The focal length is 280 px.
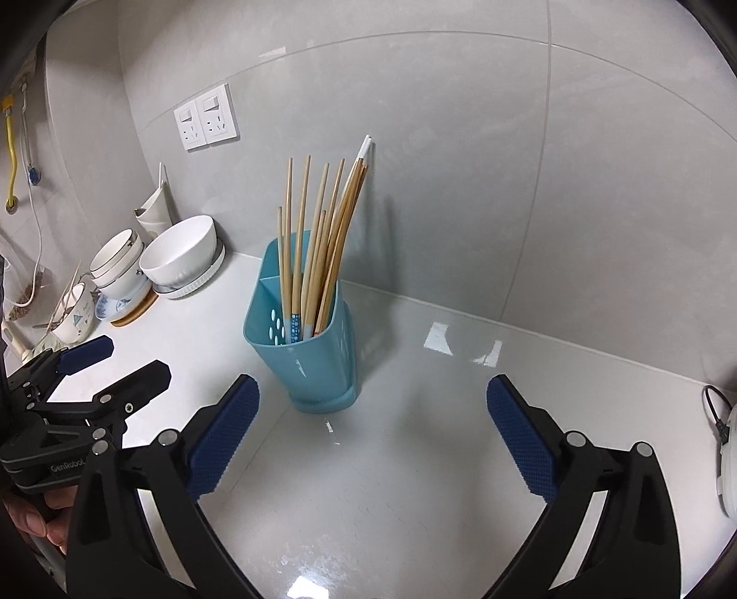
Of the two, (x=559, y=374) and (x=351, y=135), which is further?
(x=559, y=374)

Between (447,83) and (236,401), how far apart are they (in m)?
0.276

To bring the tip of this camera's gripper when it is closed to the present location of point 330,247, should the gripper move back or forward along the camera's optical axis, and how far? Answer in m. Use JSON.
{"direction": "forward", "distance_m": 0.128}

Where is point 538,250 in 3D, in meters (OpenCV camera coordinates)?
(0.175, -0.053, 0.266)

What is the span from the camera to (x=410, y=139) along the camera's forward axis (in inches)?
9.79

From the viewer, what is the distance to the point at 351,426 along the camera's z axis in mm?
286

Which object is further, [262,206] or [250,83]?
[262,206]

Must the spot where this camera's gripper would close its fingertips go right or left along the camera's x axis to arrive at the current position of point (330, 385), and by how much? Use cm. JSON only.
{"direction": "left", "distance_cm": 4.5}

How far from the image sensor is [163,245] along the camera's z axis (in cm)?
49.0

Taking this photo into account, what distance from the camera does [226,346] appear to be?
1.230ft

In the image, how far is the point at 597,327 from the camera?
284 millimetres

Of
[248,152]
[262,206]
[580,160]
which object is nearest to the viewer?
[580,160]

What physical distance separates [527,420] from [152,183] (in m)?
0.830

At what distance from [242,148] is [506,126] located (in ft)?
1.145

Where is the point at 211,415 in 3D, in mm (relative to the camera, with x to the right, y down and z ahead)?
(-54, 38, 77)

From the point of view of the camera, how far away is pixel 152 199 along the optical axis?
508mm

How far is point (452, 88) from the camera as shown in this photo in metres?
0.194

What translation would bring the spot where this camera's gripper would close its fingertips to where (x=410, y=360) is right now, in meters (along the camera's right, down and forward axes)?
(0.041, 0.037, 0.211)

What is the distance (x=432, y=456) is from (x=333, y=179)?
1.092ft

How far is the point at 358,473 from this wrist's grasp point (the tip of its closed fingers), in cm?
18.2

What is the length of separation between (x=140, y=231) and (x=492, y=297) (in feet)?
2.516

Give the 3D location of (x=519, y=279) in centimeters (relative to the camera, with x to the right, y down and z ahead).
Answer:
(16.9, -2.4, 30.2)

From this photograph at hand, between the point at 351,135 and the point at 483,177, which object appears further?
the point at 351,135

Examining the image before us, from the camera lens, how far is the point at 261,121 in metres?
0.297

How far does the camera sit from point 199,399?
1.026ft

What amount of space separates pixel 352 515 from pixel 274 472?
9.4 centimetres

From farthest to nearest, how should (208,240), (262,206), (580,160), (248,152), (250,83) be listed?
(208,240)
(262,206)
(248,152)
(250,83)
(580,160)
